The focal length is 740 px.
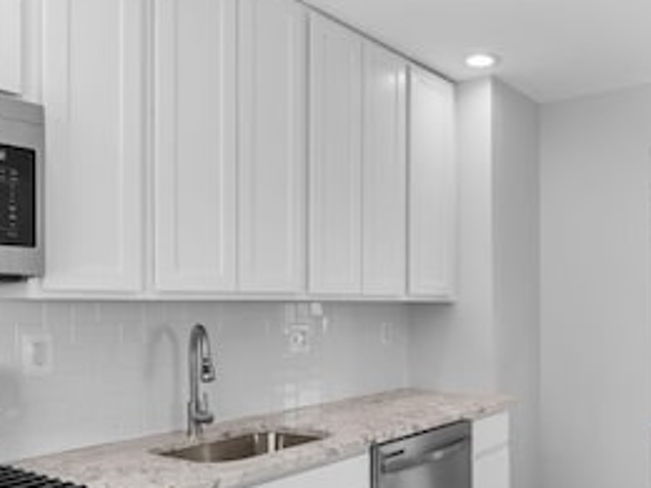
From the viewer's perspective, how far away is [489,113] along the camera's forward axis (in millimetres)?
3663

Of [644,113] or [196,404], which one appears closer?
[196,404]

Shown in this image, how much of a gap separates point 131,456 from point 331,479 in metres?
0.62

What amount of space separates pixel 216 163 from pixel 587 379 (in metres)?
2.41

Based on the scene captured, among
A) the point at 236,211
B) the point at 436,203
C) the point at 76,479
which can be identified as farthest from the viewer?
the point at 436,203

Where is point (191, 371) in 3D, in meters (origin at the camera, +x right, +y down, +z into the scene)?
(-0.45, 0.45, 2.67)

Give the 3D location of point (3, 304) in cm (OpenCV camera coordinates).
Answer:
(-89, 18, 229)

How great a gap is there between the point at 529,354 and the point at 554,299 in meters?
0.34

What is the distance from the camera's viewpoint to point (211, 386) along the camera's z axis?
285cm

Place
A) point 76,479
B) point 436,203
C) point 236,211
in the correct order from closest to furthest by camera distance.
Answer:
1. point 76,479
2. point 236,211
3. point 436,203

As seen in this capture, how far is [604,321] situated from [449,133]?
1295 mm

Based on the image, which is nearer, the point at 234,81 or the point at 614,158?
the point at 234,81

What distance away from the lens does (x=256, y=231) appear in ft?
8.62

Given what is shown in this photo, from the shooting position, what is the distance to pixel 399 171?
337cm

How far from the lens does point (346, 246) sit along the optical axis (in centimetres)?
303

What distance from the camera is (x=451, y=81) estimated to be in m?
3.78

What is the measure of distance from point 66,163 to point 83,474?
0.82 metres

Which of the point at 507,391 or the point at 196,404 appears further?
the point at 507,391

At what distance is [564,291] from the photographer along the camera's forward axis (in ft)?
12.9

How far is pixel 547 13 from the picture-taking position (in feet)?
9.50

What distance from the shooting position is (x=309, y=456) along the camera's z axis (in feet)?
7.60

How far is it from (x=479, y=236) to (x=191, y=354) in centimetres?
163

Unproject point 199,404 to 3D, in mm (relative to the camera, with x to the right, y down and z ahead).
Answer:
(-420, 563, 2643)
